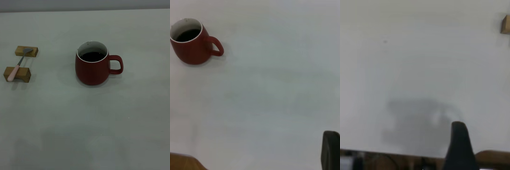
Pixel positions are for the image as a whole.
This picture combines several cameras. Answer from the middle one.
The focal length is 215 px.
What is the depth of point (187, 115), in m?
0.504
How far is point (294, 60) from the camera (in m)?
0.587
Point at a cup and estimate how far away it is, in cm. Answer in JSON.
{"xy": [191, 49], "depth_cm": 52.0}
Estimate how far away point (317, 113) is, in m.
0.510
